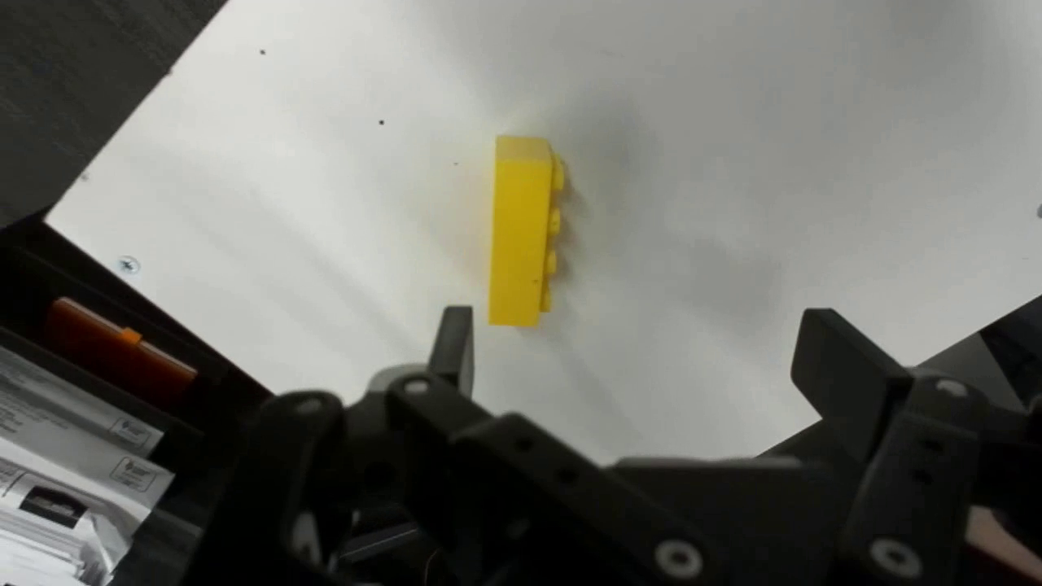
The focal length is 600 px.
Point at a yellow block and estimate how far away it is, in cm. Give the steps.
Location: (530, 168)
Endpoints: (493, 230), (556, 233)
Apparent size = sqrt((556 - 493)^2 + (233 - 230)^2) = 63 px
Real size: about 2.2 cm
Distance = focal length * real size / apparent size = 600 * 2.2 / 63 = 21.0 cm
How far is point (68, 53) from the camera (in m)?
0.93
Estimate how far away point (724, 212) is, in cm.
23.7
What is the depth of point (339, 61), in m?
0.21
